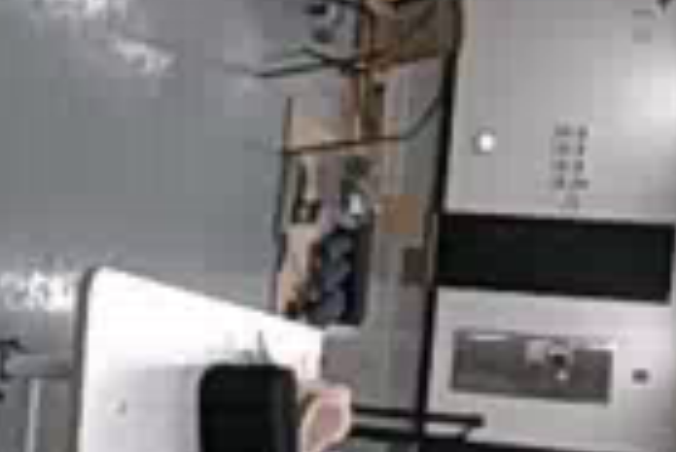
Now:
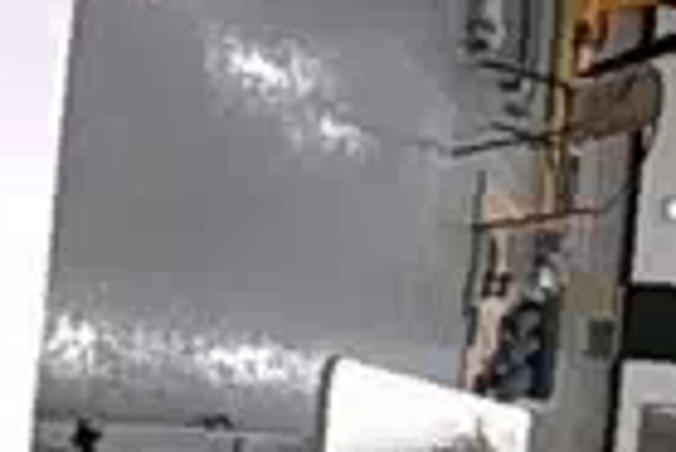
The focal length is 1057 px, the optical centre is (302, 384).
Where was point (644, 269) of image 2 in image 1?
[456, 198]
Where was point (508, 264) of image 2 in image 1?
[318, 191]
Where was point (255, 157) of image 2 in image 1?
[43, 74]
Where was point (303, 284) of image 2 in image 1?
[101, 206]
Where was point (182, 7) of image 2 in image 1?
out of view
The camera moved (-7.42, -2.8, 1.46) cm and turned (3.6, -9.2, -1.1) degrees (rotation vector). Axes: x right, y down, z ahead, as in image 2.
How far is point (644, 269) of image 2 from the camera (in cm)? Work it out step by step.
Match in image 1: (456, 198)
Lens distortion: small
Corrected for the turn = (456, 198) rotated by (-3.6, 9.2, 1.1) degrees = (636, 265)
Shift in x = 636 - 644 = -8 px, too small to triangulate
Depth by eye ≈ 948.8 cm
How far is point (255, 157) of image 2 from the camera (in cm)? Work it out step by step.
Match in image 1: (43, 74)
Lens distortion: small
Corrected for the turn = (43, 74) rotated by (-3.6, 9.2, 1.1) degrees = (225, 149)
Shift in x = 225 - 255 = -30 px
Pixels from centre = 225 - 302 = -77 px
Depth = (focal length · move right - pixels from centre · move ahead) / shift = (1057 · (-7.42) - (-77) · 1.46) / (-30) = (-7842.94 - (-112.42)) / (-30) = -7730.52 / (-30) = 257.7 cm
